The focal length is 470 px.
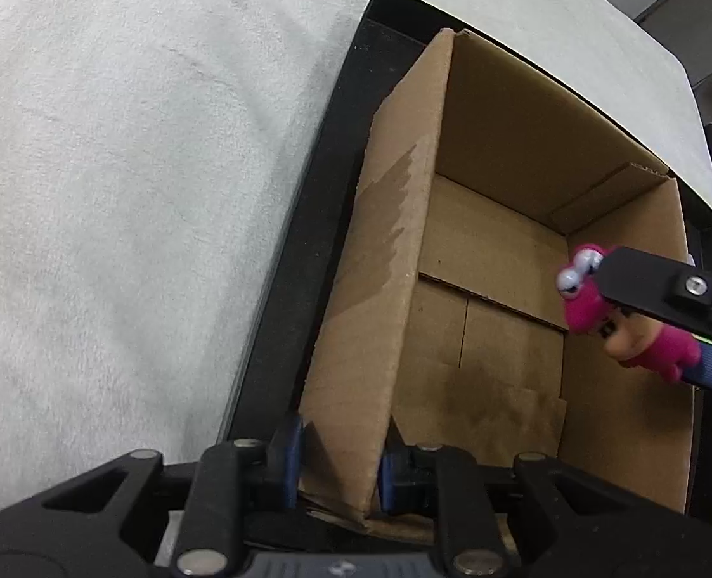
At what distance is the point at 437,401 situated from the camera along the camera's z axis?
0.664ft

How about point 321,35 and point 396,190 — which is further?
point 321,35

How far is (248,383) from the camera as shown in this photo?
0.188 metres

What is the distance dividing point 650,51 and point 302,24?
1.687 ft

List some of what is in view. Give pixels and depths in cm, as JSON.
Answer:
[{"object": "open cardboard box", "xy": [504, 295], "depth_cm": 23.5}, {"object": "white cloth", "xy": [60, 174], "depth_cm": 18.2}]

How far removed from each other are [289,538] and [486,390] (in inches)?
4.37

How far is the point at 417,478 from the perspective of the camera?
0.322 feet

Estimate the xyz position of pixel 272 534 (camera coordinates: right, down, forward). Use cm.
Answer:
(-3.2, 9.4, 16.3)

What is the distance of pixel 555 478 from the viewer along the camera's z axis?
0.277ft

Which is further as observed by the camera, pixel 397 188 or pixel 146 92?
pixel 146 92

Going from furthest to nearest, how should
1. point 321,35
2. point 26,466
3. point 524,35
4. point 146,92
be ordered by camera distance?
point 524,35 > point 321,35 > point 146,92 > point 26,466

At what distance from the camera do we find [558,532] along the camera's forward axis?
2.46 inches

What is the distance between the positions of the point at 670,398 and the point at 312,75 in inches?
9.78

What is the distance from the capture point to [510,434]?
207 mm

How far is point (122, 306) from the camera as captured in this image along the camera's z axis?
0.179 metres

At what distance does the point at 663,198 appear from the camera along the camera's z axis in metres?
0.199

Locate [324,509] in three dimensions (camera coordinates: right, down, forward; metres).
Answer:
(-0.009, 0.061, 0.121)

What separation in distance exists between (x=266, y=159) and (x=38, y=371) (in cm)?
14.4
